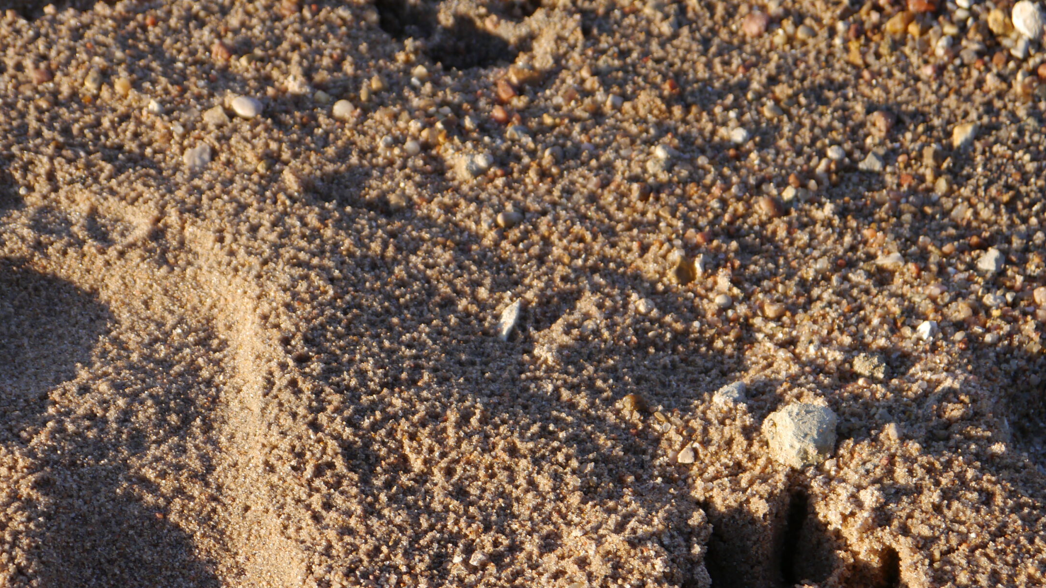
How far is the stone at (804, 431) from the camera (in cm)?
95.2
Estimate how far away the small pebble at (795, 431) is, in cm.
95.2
